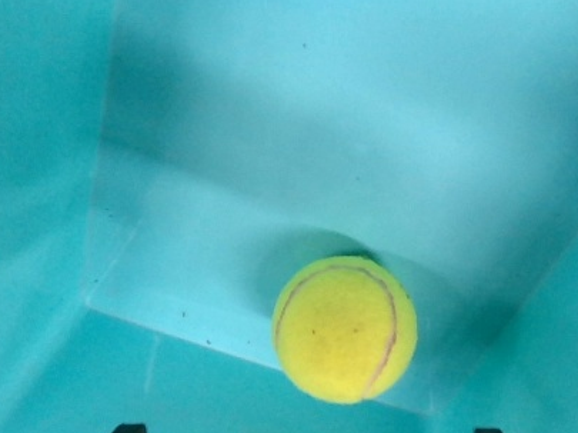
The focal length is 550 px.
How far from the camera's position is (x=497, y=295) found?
0.837 ft

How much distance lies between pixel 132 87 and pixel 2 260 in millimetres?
82

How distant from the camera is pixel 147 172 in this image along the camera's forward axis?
0.825 ft

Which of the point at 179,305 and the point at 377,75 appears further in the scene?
the point at 179,305

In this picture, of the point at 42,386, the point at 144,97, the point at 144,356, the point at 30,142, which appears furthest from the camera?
the point at 144,356

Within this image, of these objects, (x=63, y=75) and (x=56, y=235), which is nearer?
(x=63, y=75)

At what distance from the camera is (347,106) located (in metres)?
0.22

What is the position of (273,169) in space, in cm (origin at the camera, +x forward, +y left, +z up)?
(23.9, 0.6, 2.0)

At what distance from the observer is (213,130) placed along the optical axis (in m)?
0.23

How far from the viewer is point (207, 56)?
216mm

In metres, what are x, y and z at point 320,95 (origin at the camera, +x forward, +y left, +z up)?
(0.216, -0.013, 0.047)

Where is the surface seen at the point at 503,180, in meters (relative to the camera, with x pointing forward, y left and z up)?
(0.222, -0.089, 0.015)

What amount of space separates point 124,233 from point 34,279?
0.145 feet

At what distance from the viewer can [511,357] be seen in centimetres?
25.6

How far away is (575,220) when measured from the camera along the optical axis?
0.741 ft

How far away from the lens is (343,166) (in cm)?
23.2

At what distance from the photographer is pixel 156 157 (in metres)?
0.25

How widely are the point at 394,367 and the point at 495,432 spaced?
85 millimetres

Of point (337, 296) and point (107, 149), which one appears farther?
point (107, 149)

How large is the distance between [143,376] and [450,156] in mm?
190

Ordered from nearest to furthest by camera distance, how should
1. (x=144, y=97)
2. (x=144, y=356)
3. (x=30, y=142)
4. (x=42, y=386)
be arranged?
(x=30, y=142) → (x=144, y=97) → (x=42, y=386) → (x=144, y=356)

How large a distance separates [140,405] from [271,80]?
17.2cm

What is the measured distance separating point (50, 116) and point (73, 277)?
10.7cm
